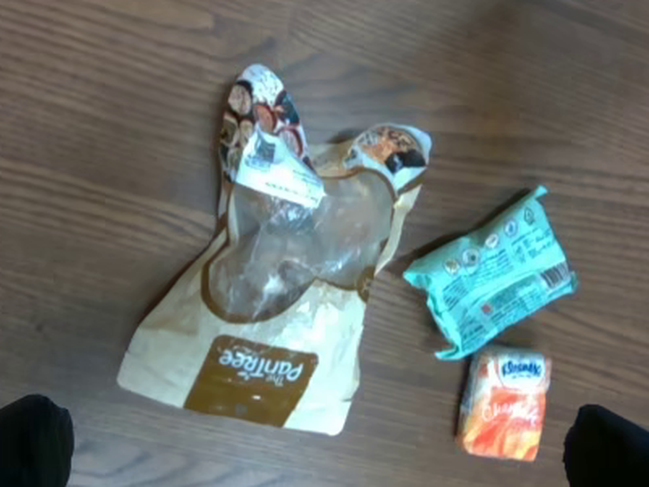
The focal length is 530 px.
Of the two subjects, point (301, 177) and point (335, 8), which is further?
point (335, 8)

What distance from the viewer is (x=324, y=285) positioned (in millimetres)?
326

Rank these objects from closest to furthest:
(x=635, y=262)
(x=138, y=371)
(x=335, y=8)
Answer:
1. (x=138, y=371)
2. (x=335, y=8)
3. (x=635, y=262)

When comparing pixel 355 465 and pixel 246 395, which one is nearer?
pixel 246 395

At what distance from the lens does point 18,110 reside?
313 millimetres

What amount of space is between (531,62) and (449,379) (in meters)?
0.234

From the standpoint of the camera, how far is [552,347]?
395 millimetres

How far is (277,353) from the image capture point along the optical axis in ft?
1.044

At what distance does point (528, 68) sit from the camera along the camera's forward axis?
0.374 meters

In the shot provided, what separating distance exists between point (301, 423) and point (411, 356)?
3.54 inches

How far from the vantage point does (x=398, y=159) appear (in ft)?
1.041

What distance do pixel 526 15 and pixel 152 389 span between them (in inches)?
13.94

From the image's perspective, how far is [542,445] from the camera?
1.315 ft

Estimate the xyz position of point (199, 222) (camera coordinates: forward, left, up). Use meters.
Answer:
(0.339, 0.081, 0.014)

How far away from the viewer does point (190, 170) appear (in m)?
0.335

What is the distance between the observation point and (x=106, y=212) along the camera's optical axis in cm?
32.7

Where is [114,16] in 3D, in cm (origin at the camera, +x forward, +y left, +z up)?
(31.9, 13.0, 14.0)

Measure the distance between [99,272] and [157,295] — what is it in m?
0.039

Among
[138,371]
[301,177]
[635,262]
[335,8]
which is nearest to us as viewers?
[301,177]

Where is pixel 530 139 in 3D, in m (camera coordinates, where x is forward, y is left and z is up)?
(0.379, -0.147, 0.074)

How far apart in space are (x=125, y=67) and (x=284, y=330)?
190mm

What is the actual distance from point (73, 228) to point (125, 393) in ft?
0.366
